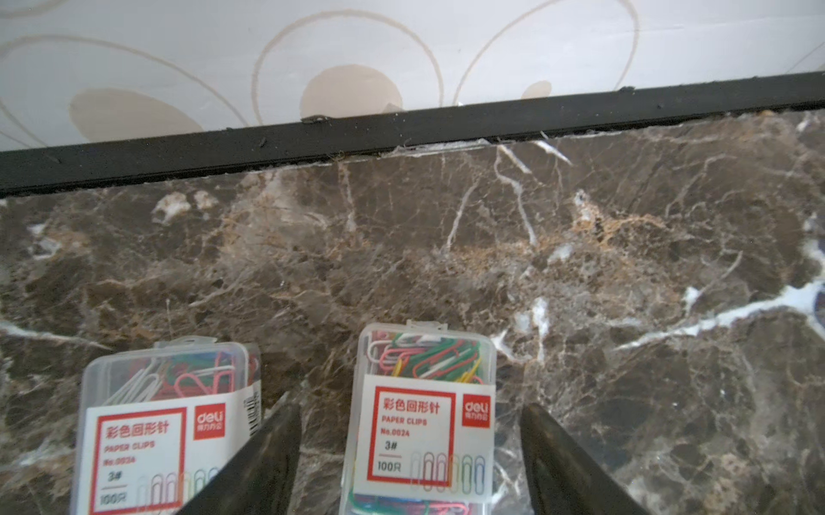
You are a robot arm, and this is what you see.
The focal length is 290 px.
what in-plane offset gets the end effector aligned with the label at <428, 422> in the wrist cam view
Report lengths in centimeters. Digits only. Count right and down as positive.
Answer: [+0.6, +0.4]
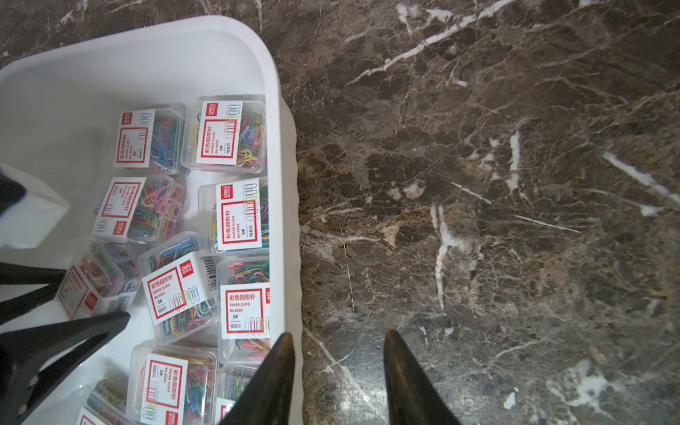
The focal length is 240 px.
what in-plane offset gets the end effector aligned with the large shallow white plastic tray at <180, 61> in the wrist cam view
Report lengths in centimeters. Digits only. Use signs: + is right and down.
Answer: [-11.1, -10.1]
